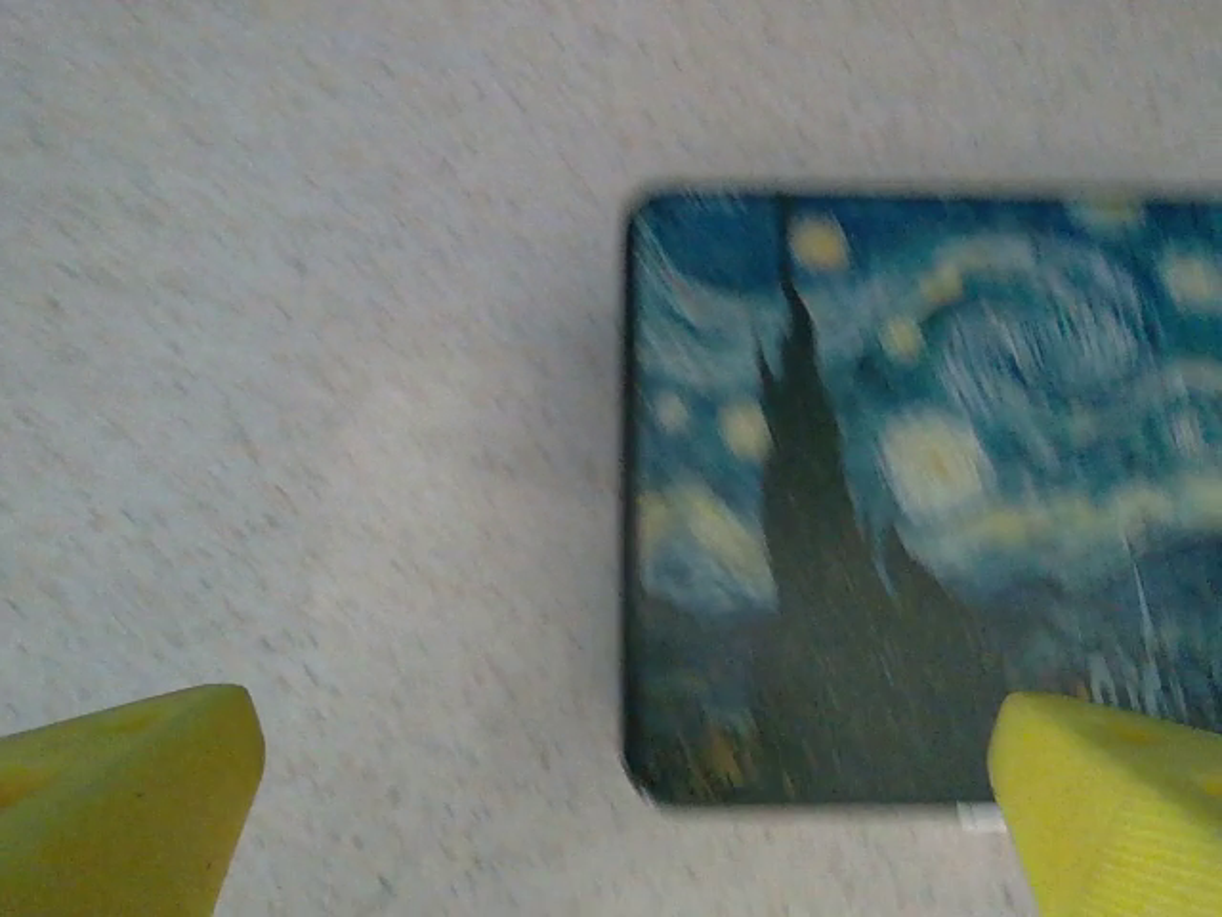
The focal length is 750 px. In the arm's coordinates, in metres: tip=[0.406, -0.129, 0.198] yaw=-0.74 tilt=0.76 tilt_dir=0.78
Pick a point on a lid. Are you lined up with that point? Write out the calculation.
Lid: at (917, 497)
Going straight down, the gripper lands at: (598, 694)
Offset right in the picture ≈ 0.086 m
Offset up in the picture ≈ 0.054 m
Picture right, in the arm's axes = (cos(yaw), sin(yaw)) = (cos(-0.74), sin(-0.74)) = (0.738, -0.674)
Picture up, in the arm's axes = (-sin(yaw), cos(yaw)) = (0.674, 0.738)
Move = offset right × picture right + offset up × picture up = 0.086 × (0.738, -0.674) + 0.054 × (0.674, 0.738) = (0.100, -0.018) m
Target = tip + move = (0.406, -0.129) + (0.100, -0.018) = (0.506, -0.147) m
Distance to move = √(0.100² + (-0.018)²) = 0.102 m
Lined up (within 0.02 m)? 0.102 ≥ 0.02, so no
